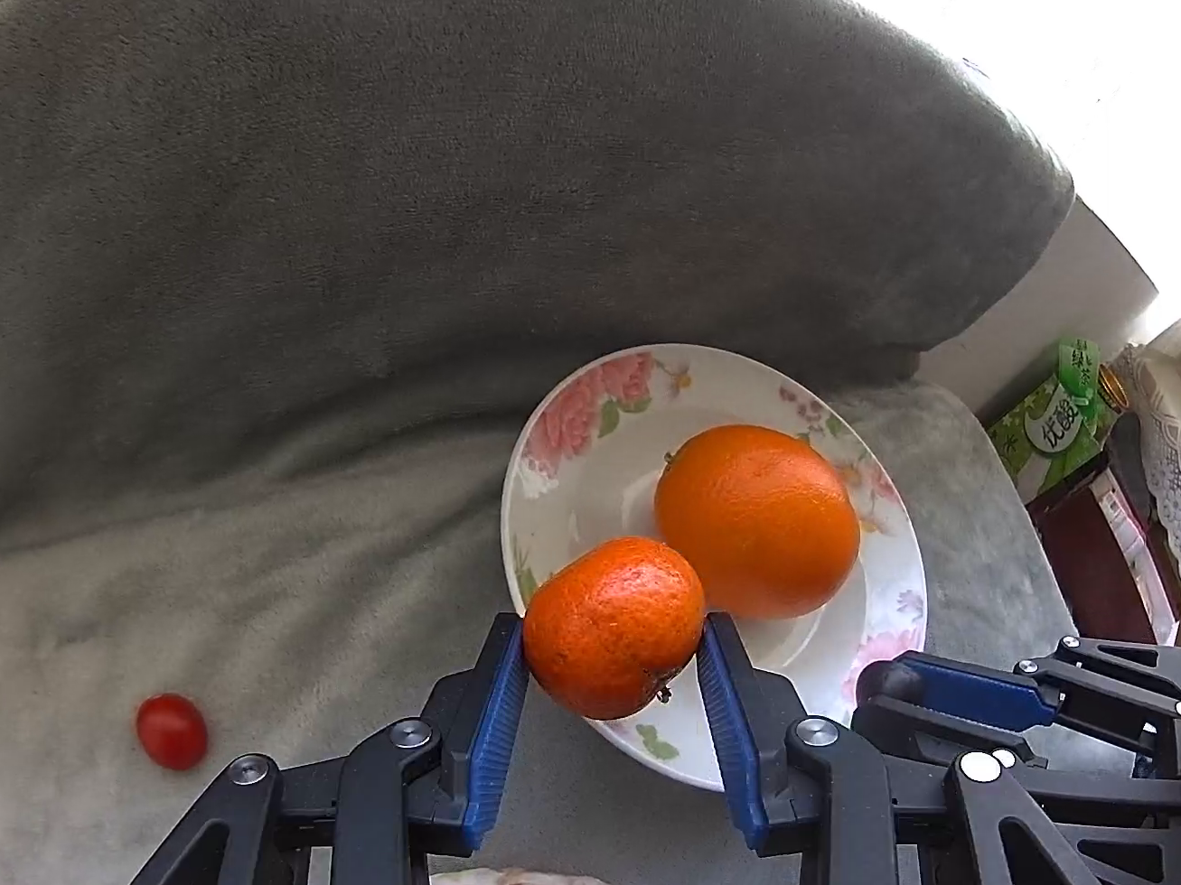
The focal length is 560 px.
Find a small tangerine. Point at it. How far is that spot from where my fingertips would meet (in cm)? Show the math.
Where the fingertips would meet: at (613, 628), depth ≈ 13.1 cm
Small tangerine: at (613, 626), depth ≈ 10.0 cm
Ahead = object depth - fingertip depth = 10.0 - 13.1 = -3.1 cm
Right of the fingertips ≈ 0.0 cm
Down from the fingertips ≈ -0.9 cm
Distance = √(ahead² + right² + down²) = √((-3.1)² + 0.0² + (-0.9)²) = 3.2 cm
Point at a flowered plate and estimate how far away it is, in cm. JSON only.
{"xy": [571, 463], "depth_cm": 19.9}
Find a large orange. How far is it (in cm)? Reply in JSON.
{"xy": [758, 519], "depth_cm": 16.8}
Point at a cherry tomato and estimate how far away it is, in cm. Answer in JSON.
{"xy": [171, 731], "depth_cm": 11.3}
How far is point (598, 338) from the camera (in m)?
0.218
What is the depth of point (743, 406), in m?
0.243
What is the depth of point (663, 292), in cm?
20.8
